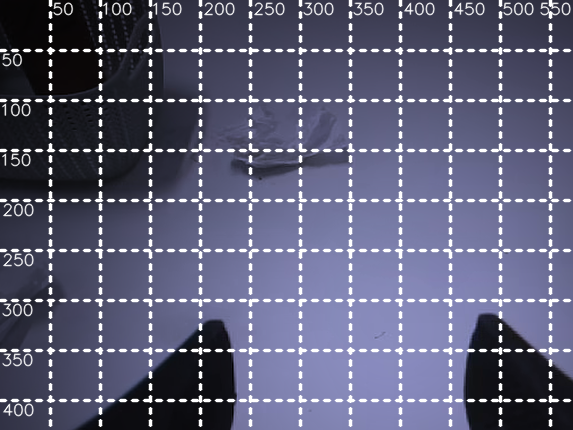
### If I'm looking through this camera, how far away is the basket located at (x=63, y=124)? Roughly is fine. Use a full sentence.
Along the camera's viewing axis, the basket located at (x=63, y=124) is 36cm out.

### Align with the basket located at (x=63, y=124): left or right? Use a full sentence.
To grasp the basket located at (x=63, y=124), the jaws have to slide left.

